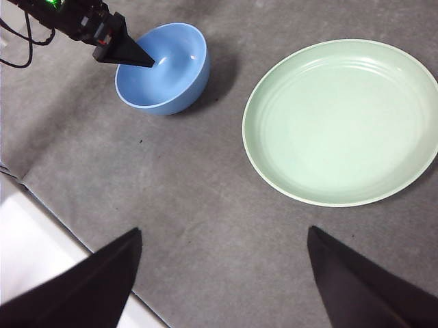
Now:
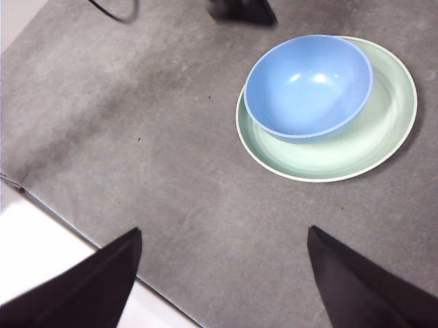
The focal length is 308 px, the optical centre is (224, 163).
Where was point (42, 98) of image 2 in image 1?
[47, 91]
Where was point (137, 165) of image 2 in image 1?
[137, 169]
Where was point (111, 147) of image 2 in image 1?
[112, 148]
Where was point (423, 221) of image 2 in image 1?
out of view
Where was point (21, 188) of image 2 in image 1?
[22, 185]
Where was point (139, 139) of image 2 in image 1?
[141, 141]
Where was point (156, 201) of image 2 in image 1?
[154, 210]
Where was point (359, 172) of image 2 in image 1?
[375, 199]
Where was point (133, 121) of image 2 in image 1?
[136, 122]
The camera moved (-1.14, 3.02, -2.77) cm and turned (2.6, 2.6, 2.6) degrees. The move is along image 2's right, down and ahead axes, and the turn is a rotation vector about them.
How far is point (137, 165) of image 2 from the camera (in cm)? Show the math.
In image 1: (137, 169)
Lens distortion: small
Corrected for the turn = (137, 169) rotated by (-2.6, -2.6, -2.6) degrees = (122, 188)
Disparity in y = 188 - 165 = 23 px
Pixels from centre = 188 - 163 = 25 px
Depth = (focal length · move down - pixels from centre · move ahead) / disparity = (308 · 3.02 - 25 · (-2.77)) / 23 = (930.16 - (-69.25)) / 23 = 999.41 / 23 = 43.5 cm
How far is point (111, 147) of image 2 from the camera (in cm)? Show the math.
In image 1: (112, 148)
Lens distortion: small
Corrected for the turn = (112, 148) rotated by (-2.6, -2.6, -2.6) degrees = (96, 167)
Disparity in y = 167 - 147 = 20 px
Pixels from centre = 167 - 163 = 4 px
Depth = (focal length · move down - pixels from centre · move ahead) / disparity = (308 · 3.02 - 4 · (-2.77)) / 20 = (930.16 - (-11.08)) / 20 = 941.24 / 20 = 47.1 cm
